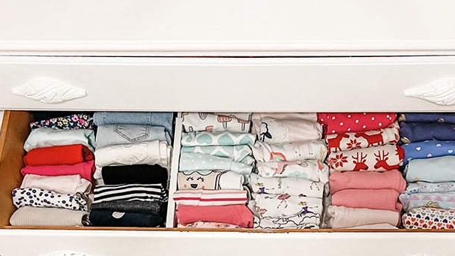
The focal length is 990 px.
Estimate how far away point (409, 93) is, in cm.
161.8
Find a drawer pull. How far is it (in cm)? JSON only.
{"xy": [445, 91], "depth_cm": 161.2}
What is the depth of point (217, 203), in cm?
173.3
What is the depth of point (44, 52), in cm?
158.6
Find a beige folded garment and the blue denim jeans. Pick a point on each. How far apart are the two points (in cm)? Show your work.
Beige folded garment: at (359, 217), depth ~ 172.5 cm
Blue denim jeans: at (135, 118), depth ~ 176.1 cm
Difference in the image plane ~ 43.2 cm
Depth difference = 176.1 - 172.5 = 3.6 cm
Straight-line distance = sqrt(difference in the image plane**2 + depth difference**2) = sqrt(43.2**2 + 3.6**2) = 43.3 cm
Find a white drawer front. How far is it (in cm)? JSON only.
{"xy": [255, 251], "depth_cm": 168.2}
